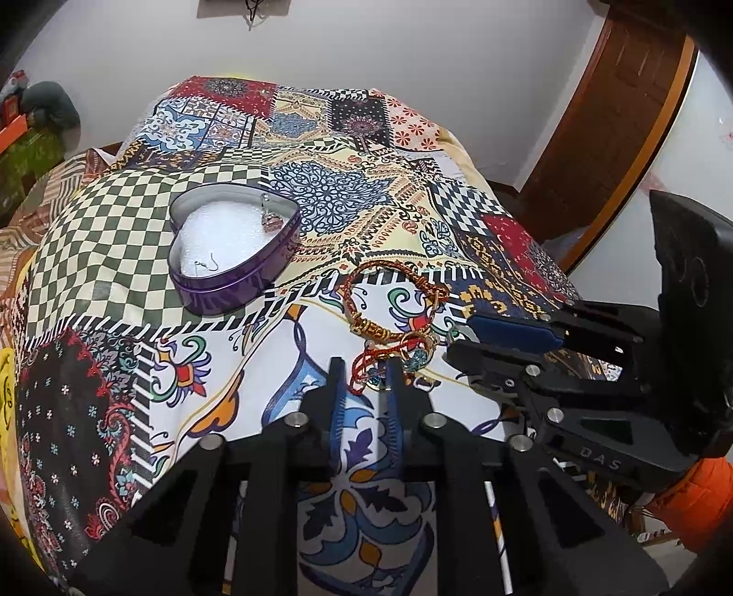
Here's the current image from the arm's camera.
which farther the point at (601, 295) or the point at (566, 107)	the point at (566, 107)
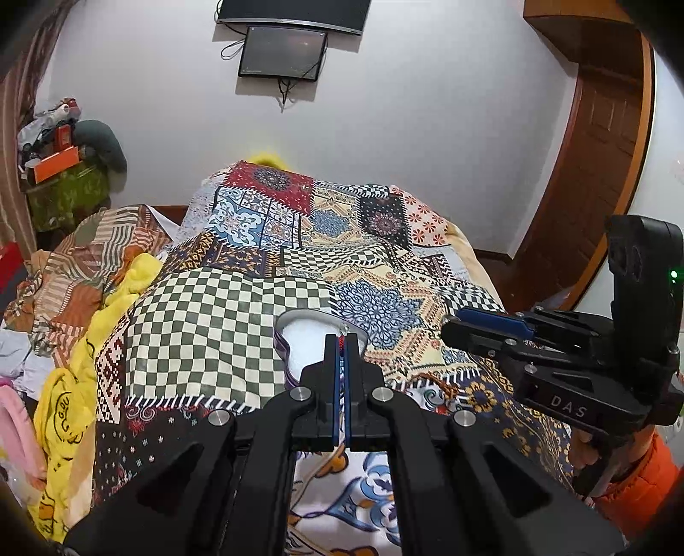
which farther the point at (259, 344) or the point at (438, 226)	the point at (438, 226)
